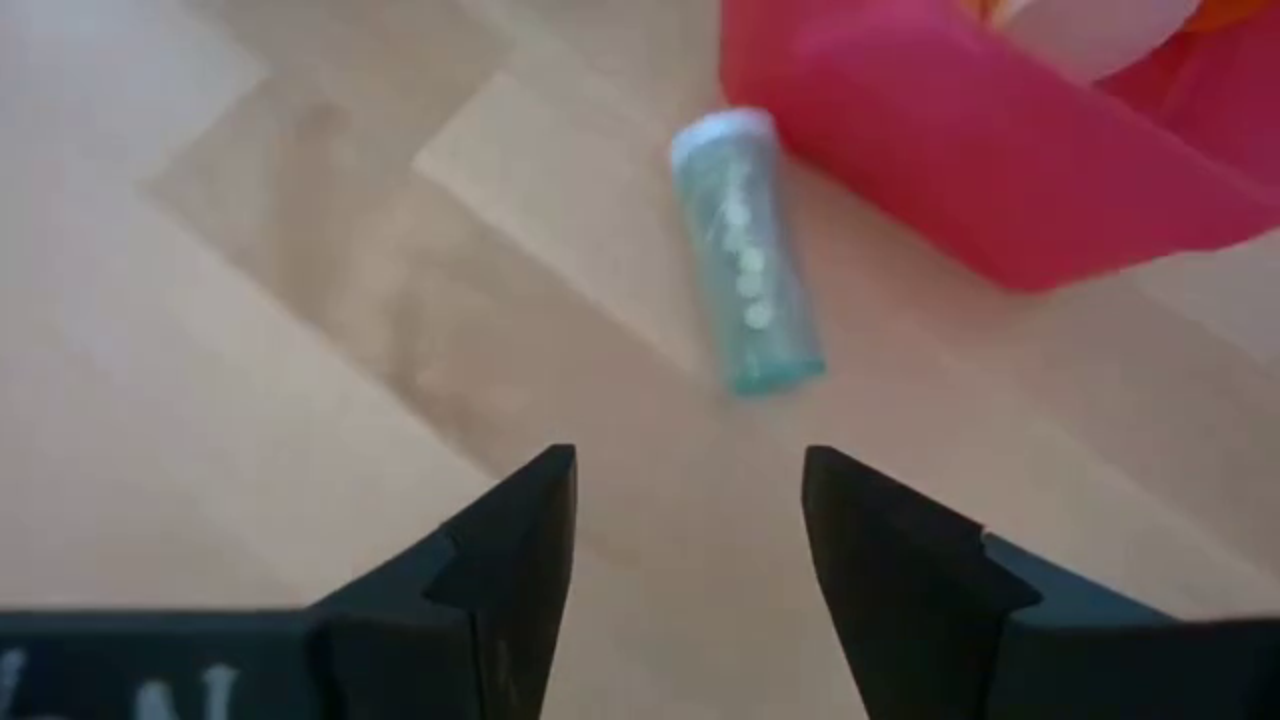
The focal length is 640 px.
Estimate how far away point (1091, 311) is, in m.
0.168
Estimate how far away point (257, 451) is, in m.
0.149
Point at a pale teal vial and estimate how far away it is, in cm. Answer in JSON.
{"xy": [745, 253], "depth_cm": 15.0}
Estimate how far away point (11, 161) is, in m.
0.166
